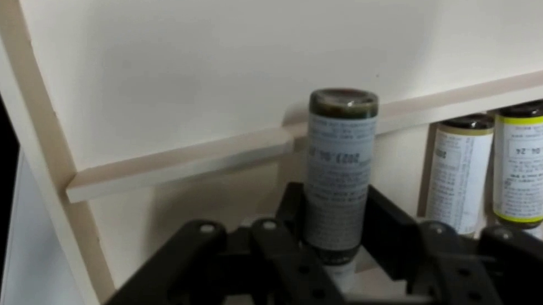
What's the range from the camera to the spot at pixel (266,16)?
That's 0.172 metres.

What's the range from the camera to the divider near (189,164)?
That's 0.157 metres.

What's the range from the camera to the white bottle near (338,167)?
That's 0.141 metres.

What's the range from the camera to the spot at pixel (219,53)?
That's 0.171 metres.

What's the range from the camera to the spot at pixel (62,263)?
That's 0.183 metres.

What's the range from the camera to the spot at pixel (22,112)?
That's 0.136 metres.

